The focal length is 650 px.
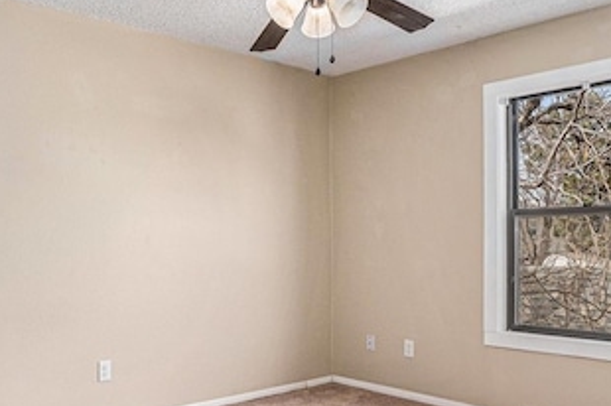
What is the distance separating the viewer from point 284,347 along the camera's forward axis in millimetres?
4836

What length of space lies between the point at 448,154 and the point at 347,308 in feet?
4.59

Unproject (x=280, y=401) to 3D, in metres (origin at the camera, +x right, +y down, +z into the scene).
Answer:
(-0.18, 1.40, 4.50)

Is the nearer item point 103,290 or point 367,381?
point 103,290

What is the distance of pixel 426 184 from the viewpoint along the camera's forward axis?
4.67 metres

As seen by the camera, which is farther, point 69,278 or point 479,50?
point 479,50

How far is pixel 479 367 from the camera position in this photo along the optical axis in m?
4.29

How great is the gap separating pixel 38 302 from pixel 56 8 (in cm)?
164

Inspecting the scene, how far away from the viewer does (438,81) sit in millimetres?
4661

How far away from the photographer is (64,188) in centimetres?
368

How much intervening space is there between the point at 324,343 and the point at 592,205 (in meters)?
2.17

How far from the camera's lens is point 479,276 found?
171 inches

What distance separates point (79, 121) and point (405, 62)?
2.32 metres

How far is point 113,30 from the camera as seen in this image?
3.97 m

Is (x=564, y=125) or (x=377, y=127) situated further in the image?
(x=377, y=127)

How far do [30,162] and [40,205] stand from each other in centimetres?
24

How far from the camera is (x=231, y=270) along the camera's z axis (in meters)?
4.53

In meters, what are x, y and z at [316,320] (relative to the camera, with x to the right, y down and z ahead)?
(0.08, 0.93, 5.09)

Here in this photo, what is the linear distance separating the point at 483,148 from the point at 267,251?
5.31 ft

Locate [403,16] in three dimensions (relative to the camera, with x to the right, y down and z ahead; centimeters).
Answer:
(40, -78, 298)

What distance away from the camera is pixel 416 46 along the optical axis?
4583 mm
